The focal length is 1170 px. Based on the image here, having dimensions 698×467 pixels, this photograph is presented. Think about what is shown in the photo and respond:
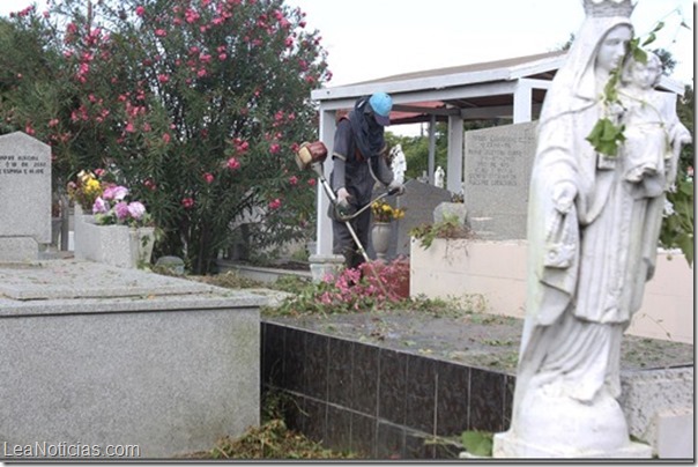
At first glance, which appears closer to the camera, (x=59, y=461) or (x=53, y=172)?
(x=59, y=461)

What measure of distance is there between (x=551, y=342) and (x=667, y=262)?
374 centimetres

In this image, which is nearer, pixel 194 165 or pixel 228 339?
pixel 228 339

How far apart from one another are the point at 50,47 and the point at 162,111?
2.50m

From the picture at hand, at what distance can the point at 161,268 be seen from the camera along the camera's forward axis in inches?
478

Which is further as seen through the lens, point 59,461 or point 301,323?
point 301,323

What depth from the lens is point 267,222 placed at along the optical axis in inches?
663

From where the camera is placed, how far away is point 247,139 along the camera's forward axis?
16.5m

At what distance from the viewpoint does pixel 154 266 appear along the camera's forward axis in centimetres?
1260

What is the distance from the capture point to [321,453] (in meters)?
6.54

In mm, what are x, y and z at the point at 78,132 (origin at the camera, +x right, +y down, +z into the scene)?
(-3790, -1414, 16344)

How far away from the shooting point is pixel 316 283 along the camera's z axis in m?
9.13

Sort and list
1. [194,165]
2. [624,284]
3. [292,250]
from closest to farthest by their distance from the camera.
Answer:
[624,284]
[194,165]
[292,250]

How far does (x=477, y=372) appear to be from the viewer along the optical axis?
5.54 meters

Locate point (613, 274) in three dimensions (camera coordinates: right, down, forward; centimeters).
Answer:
(101, 16, 446)

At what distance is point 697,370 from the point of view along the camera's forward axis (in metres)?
5.23

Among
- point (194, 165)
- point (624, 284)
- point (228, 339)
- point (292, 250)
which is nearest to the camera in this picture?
point (624, 284)

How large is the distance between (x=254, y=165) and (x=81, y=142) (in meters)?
2.50

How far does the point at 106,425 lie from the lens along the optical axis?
6508mm

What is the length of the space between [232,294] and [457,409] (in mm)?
2010

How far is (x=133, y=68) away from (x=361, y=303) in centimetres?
913

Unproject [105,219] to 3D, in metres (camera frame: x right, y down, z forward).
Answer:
(-2.46, -0.15, 11.82)

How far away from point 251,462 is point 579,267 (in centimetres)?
211
